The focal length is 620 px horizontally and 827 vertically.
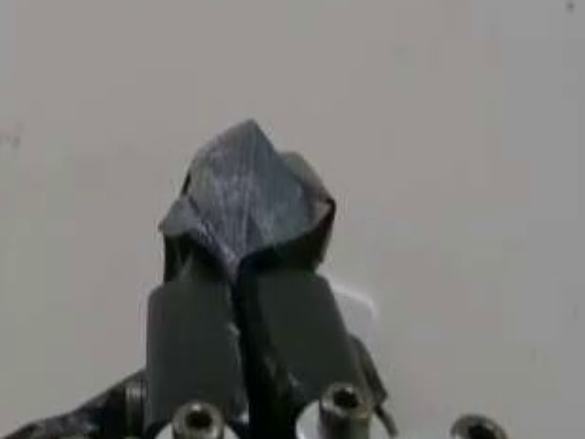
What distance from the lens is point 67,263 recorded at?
54.0cm

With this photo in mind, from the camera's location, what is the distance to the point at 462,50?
0.558 meters

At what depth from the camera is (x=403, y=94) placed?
1.817 feet

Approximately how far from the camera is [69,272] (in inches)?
21.22

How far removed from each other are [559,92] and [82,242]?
0.409 metres

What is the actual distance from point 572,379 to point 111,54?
0.436 meters

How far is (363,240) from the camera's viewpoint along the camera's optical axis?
534 millimetres

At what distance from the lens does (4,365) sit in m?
0.526

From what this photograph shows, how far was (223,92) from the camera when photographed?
56.1 cm

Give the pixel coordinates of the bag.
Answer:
(244,204)

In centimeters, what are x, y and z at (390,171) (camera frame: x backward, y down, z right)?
(-54.4, -2.9, 7.8)

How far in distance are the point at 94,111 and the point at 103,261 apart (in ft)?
0.359

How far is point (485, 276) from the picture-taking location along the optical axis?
526 millimetres

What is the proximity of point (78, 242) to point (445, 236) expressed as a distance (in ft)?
1.032

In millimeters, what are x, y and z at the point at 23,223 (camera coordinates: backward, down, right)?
(-548, 2, -252)
